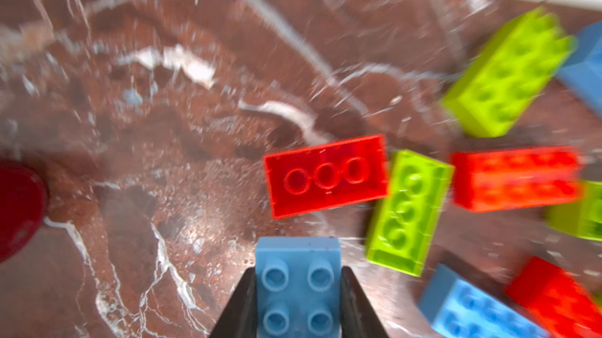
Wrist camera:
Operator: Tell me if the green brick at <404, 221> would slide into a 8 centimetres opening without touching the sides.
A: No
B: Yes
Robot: B
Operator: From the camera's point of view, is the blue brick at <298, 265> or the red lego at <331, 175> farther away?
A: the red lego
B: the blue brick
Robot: A
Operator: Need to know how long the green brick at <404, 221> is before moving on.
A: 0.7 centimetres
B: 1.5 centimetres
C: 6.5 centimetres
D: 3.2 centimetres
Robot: C
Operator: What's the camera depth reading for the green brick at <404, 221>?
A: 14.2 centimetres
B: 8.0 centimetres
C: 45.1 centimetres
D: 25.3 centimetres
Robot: A
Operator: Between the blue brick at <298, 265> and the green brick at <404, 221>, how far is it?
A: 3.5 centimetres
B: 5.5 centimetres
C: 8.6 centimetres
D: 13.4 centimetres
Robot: C
